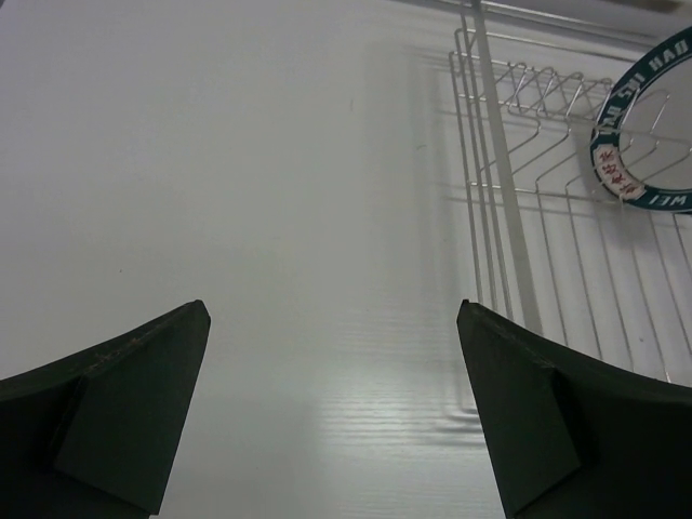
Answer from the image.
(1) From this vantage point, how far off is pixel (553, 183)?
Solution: ~0.436 m
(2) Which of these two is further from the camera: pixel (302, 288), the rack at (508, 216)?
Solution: the rack at (508, 216)
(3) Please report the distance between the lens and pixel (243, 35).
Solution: ~0.444 m
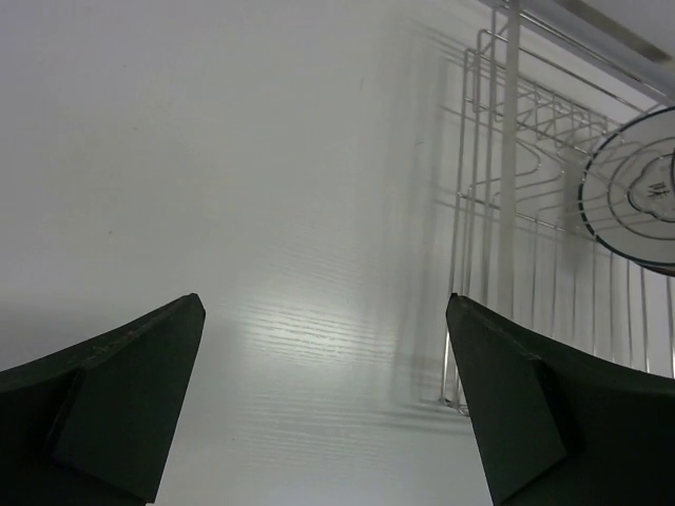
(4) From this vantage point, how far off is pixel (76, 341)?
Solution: ~0.275 m
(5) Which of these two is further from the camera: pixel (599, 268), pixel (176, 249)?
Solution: pixel (599, 268)
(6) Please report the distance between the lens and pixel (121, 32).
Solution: ~0.324 m
